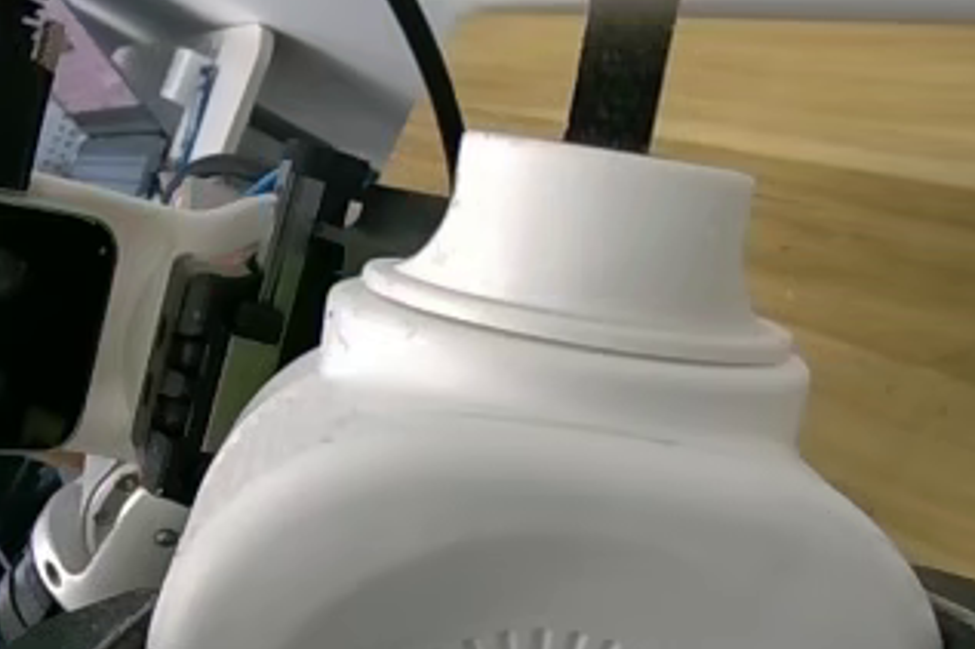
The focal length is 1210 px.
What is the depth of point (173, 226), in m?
0.21
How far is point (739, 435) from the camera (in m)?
0.08
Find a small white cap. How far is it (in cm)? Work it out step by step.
Pixel: (567, 244)
Edge pixels: (572, 344), (606, 153)
Span in pixels = √((606 − 572)² + (344 − 153)²) = 194 px
Real span ≈ 1.3 cm
Distance from the camera = focal length × real span / span in pixels = 1210 × 1.3 / 194 = 8.1 cm
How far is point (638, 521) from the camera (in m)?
0.08
